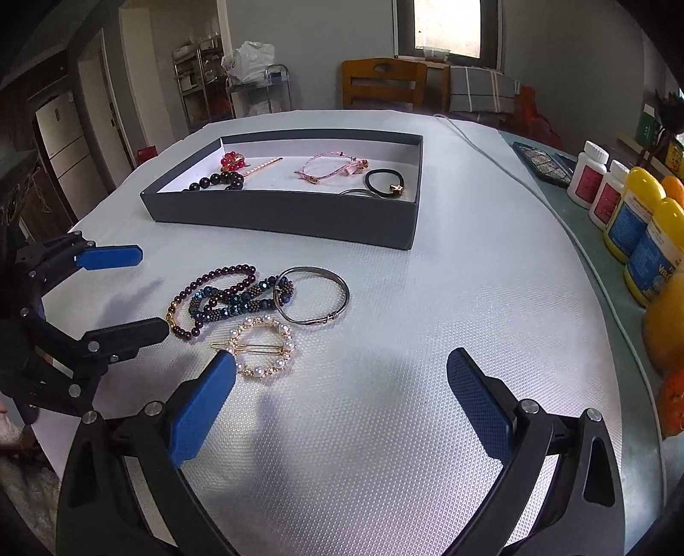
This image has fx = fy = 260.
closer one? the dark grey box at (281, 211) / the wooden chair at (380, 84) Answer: dark grey box
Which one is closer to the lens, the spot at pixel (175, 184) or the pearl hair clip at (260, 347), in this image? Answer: pearl hair clip at (260, 347)
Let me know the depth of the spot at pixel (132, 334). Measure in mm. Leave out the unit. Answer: 107
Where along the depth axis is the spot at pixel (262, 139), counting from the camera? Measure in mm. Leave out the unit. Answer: 320
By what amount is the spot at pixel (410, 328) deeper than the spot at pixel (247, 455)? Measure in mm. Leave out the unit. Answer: 45
